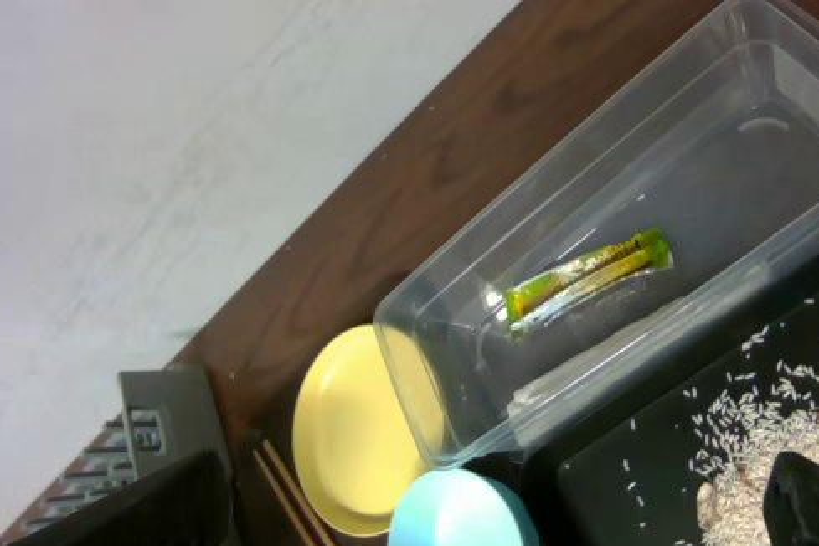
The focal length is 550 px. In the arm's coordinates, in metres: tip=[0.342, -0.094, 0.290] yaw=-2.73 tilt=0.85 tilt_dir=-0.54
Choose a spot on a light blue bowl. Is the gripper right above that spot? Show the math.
Light blue bowl: pixel (464, 543)
Where the gripper would land: (754, 450)
Gap right in the image ≈ -0.215 m
Gap up in the image ≈ -0.077 m
Image right, in the arm's axes = (cos(yaw), sin(yaw)) = (cos(-2.73), sin(-2.73)) = (-0.916, -0.400)
Image up, in the arm's axes = (-sin(yaw), cos(yaw)) = (0.400, -0.916)
Move = gap right × image right + gap up × image up = -0.215 × (-0.916, -0.400) + (-0.077) × (0.400, -0.916) = (0.166, 0.157) m
New position = tip + move = (0.342, -0.094) + (0.166, 0.157) = (0.508, 0.063) m
Distance to move = √(0.166² + 0.157²) = 0.228 m
Lined up (within 0.02 m)? 0.228 ≥ 0.02, so no
